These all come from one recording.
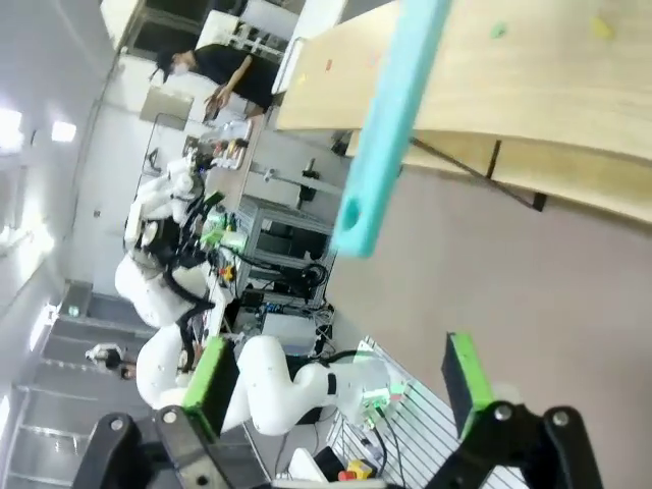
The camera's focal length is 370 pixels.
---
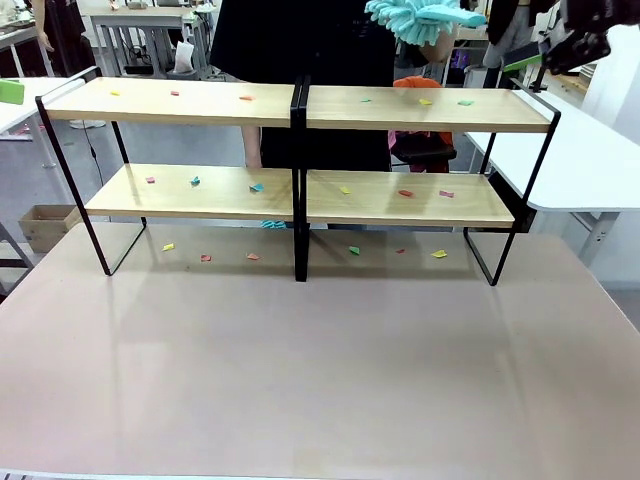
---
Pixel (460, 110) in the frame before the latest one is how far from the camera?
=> Somewhere near 0.296 m.
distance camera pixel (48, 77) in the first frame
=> I'd say 2.296 m.
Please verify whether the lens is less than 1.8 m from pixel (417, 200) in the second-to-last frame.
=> yep
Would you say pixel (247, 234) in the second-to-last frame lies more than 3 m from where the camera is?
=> nope
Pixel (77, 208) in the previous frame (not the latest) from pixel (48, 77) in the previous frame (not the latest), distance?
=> Roughly 3.092 m in a straight line.
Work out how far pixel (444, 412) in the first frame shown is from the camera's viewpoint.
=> Roughly 0.798 m.
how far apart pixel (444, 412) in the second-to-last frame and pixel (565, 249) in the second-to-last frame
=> 0.504 m
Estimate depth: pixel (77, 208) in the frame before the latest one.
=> Depth: 4.873 m.
